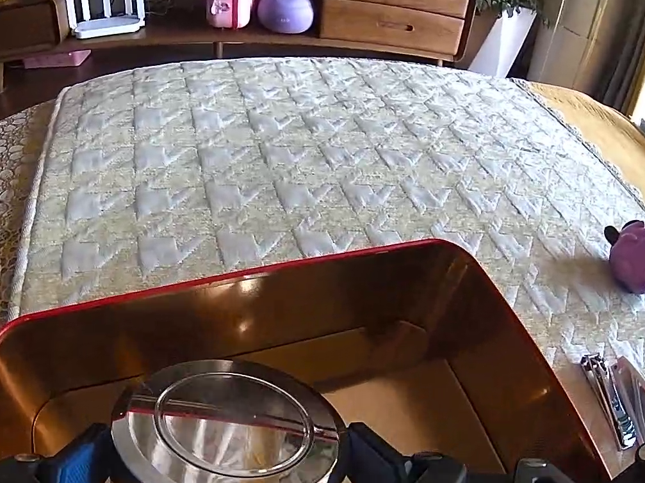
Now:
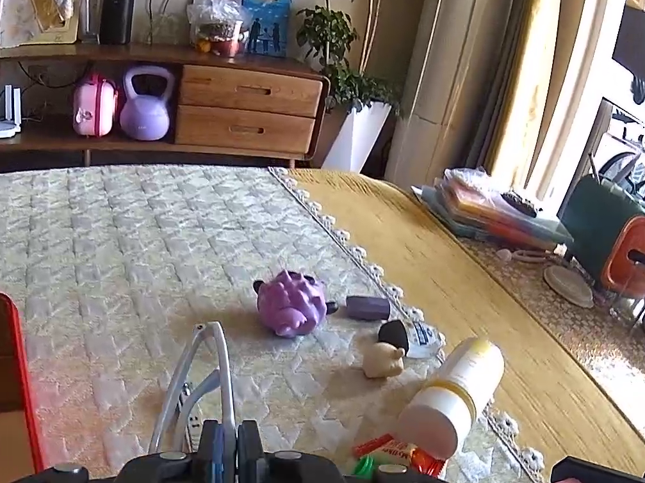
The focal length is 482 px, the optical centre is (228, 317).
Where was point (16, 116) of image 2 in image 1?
[139, 10]
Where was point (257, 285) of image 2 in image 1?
[611, 232]
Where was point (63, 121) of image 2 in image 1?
[191, 15]
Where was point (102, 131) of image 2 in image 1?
[240, 23]
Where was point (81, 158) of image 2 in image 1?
[213, 53]
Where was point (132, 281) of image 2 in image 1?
[475, 210]
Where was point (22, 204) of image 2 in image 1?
[281, 97]
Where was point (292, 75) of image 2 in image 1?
out of view
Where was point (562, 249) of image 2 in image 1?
out of view
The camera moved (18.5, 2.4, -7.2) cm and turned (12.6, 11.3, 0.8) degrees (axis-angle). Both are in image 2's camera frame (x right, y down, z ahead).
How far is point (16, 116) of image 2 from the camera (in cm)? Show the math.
In image 1: (139, 10)
Lens distortion: too large to triangulate
Depth ≈ 151.4 cm
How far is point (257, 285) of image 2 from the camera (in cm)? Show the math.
In image 1: (611, 232)
Lens distortion: too large to triangulate
Depth ≈ 37.2 cm
